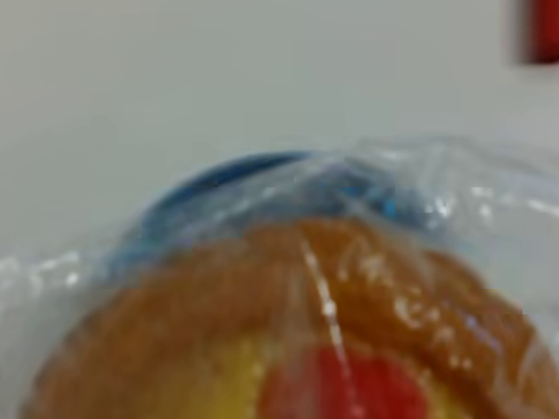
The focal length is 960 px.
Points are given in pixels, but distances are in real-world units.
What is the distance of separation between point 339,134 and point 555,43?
0.290 feet

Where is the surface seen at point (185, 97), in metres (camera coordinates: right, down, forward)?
(-0.035, -0.042, 0.363)

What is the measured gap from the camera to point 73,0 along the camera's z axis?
1.249 ft

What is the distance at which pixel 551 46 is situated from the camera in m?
0.365

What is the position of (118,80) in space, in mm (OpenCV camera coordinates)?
(-60, -48, 365)

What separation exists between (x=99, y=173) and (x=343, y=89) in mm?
97

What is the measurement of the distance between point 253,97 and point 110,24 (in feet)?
0.208

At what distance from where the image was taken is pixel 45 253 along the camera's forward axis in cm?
33.1

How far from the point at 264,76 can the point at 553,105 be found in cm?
10.9

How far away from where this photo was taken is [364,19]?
382 mm

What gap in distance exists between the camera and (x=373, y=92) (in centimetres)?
36.6

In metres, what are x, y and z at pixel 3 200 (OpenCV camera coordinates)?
(-0.095, -0.003, 0.336)

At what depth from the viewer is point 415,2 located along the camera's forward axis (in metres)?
0.386

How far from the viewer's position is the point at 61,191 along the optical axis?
1.114 feet

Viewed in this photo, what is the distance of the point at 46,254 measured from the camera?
0.330 m

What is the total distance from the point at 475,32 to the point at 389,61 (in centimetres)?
3.6

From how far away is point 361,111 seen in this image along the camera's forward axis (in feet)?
1.187

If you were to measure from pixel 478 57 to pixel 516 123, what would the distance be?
0.103ft
